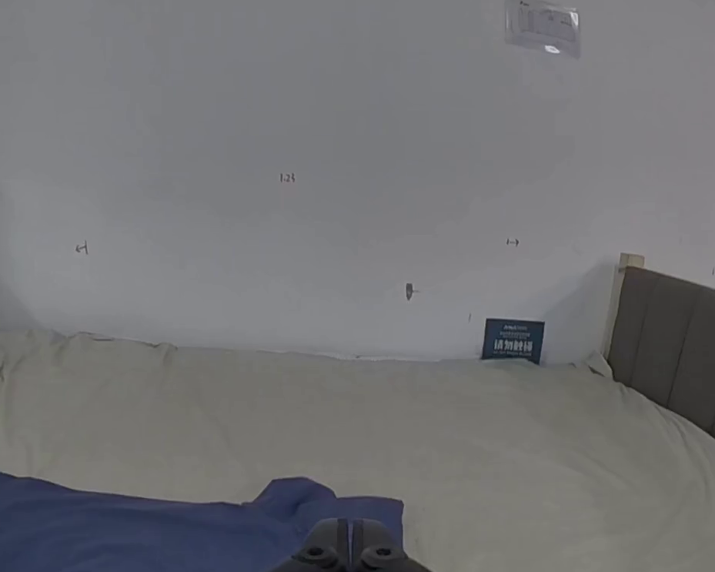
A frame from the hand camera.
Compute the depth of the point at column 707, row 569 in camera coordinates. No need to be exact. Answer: around 34 cm
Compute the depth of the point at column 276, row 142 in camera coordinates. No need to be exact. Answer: around 111 cm
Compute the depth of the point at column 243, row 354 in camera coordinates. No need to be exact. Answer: around 108 cm
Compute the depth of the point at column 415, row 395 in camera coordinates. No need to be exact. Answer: around 89 cm
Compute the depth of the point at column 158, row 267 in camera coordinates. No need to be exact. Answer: around 117 cm
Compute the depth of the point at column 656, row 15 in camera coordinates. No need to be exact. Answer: around 101 cm
